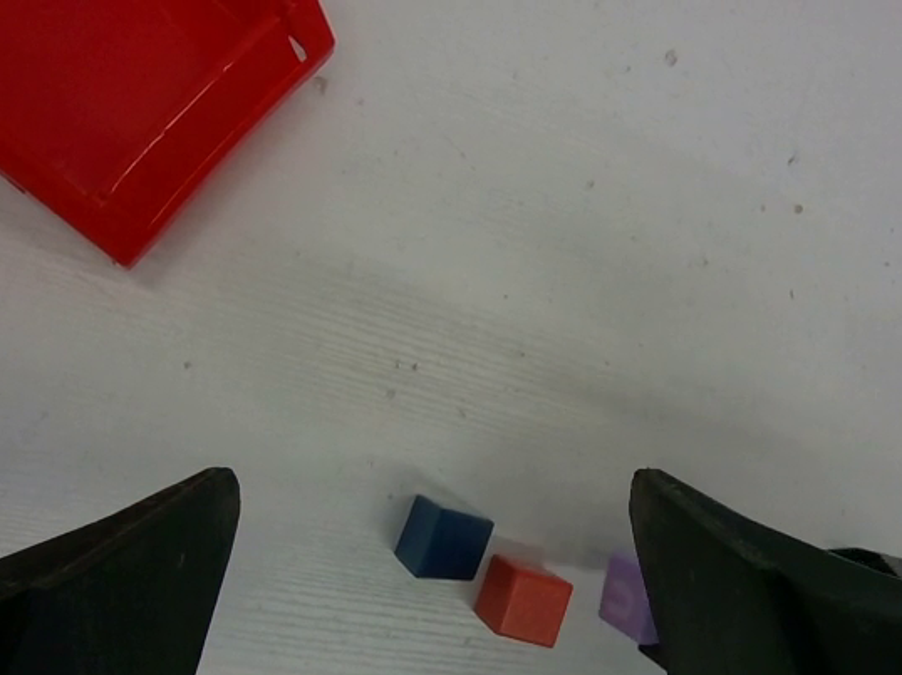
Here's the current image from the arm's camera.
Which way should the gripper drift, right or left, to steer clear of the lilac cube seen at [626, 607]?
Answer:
Left.
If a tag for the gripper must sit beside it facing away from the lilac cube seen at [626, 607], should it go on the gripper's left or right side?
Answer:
Left.
